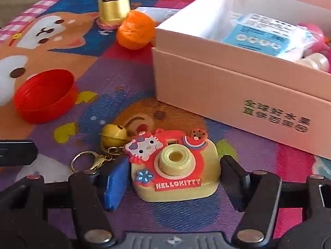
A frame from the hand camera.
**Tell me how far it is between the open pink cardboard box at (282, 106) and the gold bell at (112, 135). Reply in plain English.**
About 121 millimetres, straight-line.

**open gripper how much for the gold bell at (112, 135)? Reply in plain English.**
Just about 22 millimetres.

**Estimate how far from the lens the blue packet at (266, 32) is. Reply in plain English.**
218 millimetres from the camera.

